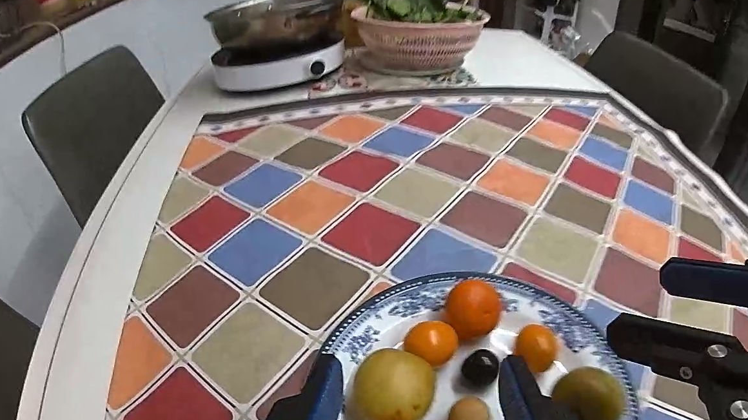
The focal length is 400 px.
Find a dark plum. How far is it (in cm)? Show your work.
Position in the image: (480, 366)
Edges: (466, 383), (495, 354)
Size in the image = sqrt((495 - 466)^2 + (383 - 354)^2) = 41 px
True size: about 2.6 cm
Depth = focal length * true size / size in the image = 400 * 2.6 / 41 = 25.4 cm
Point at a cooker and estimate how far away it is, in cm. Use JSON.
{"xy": [277, 67], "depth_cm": 54.1}
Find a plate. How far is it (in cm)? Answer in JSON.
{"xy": [361, 335], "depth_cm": 26.5}
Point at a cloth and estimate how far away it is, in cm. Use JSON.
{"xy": [374, 187], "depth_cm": 40.0}
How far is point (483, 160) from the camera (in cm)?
44.4
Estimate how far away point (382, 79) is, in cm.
62.2
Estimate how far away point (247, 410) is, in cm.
23.0
